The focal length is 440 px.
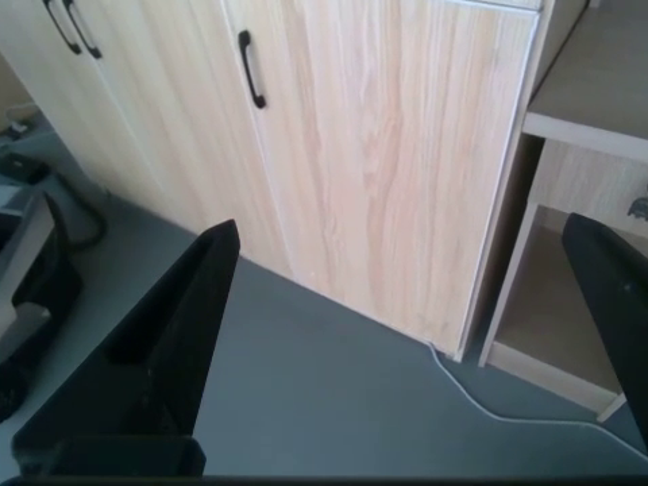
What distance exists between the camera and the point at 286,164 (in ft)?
2.437

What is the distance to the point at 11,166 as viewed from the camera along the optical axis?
1.355 meters

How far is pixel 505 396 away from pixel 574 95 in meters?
0.640

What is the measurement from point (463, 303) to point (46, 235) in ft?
2.861

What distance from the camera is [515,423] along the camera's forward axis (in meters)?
0.858

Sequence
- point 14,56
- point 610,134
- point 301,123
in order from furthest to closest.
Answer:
point 14,56 → point 301,123 → point 610,134

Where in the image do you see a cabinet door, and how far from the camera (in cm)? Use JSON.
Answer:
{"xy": [371, 135], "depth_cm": 61.0}

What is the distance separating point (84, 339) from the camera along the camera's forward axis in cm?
102.7

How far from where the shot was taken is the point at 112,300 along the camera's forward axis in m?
1.080

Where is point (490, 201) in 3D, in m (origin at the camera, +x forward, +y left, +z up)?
(0.585, -0.226, 0.056)

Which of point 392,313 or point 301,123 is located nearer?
point 301,123

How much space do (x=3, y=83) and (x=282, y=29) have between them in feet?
4.357

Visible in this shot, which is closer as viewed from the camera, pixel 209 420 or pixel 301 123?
pixel 301 123

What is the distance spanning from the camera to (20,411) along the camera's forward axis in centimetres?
95.7

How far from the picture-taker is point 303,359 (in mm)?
969

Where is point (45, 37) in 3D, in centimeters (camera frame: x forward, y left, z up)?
(86.6, 51.4, 38.1)

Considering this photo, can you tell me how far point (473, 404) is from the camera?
34.87 inches

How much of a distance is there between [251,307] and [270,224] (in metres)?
0.252
